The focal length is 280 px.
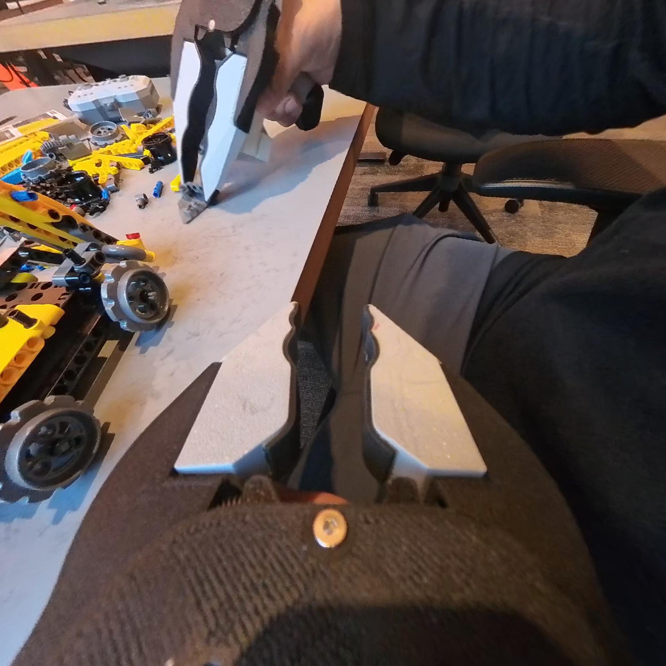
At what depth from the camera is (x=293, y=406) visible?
0.257ft

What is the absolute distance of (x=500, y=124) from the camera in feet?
0.855

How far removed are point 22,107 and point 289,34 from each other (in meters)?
0.626

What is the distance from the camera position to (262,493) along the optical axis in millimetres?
58

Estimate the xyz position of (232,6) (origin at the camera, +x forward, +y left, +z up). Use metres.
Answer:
(0.184, 0.066, 0.215)

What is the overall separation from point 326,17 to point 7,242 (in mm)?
304

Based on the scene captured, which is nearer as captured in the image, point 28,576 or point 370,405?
point 370,405

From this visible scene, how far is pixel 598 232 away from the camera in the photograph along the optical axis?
0.985 feet

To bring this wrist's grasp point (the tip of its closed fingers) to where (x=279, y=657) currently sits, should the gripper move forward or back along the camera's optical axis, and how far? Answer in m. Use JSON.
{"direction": "back", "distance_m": 0.115}

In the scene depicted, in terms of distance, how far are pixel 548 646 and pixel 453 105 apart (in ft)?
1.109

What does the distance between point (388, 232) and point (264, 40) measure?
0.620ft

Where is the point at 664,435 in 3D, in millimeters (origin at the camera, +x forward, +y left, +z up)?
(103, -122, -38)

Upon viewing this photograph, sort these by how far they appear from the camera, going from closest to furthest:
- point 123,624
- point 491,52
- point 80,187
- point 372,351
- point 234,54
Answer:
point 123,624 < point 372,351 < point 234,54 < point 491,52 < point 80,187

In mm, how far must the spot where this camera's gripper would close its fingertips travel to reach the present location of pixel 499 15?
257

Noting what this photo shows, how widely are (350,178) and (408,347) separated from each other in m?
0.253

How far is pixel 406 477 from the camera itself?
0.066 m

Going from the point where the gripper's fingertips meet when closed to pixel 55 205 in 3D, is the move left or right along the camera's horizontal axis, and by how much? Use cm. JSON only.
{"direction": "left", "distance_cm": 15.5}

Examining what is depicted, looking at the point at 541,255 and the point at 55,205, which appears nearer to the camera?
the point at 55,205

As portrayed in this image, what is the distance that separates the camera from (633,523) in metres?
0.101

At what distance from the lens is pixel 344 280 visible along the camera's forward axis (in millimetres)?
292

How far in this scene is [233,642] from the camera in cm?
3.8

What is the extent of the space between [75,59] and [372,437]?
892 millimetres

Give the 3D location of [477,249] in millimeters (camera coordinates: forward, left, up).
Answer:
(285, -147, 85)

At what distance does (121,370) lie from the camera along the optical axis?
157mm

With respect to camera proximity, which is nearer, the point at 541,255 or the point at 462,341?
the point at 462,341

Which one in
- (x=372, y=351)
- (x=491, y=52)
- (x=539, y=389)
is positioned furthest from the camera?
(x=491, y=52)

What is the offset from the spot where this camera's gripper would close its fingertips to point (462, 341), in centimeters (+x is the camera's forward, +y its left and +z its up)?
(7.2, -10.4, -2.2)
